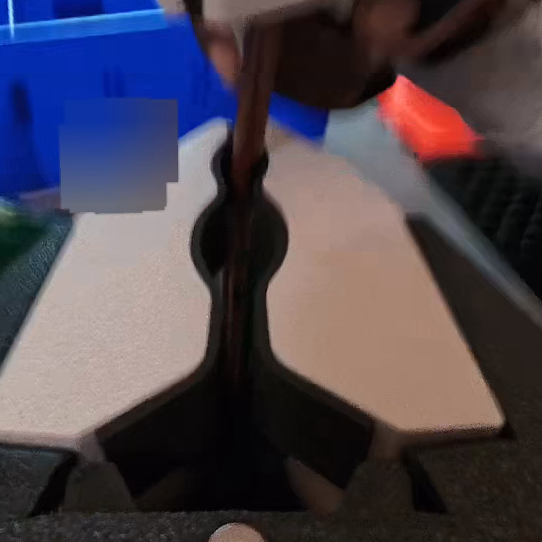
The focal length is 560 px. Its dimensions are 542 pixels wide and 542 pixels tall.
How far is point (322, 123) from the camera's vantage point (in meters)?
0.34

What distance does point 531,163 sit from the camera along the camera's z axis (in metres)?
0.29

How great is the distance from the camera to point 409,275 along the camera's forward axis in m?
0.09

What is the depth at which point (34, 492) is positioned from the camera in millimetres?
62

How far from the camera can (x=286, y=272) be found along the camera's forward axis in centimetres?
8.8

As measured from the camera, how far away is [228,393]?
0.25m
